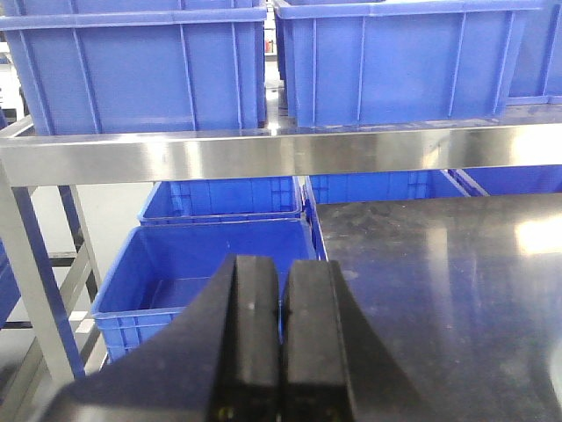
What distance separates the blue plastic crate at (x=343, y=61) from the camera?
About 600 mm

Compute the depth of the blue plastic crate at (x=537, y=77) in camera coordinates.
About 718 mm

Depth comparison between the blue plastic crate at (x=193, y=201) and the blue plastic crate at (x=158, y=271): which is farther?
The blue plastic crate at (x=193, y=201)

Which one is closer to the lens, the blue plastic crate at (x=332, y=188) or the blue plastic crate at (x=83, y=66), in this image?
The blue plastic crate at (x=83, y=66)

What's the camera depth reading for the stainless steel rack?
About 576 mm

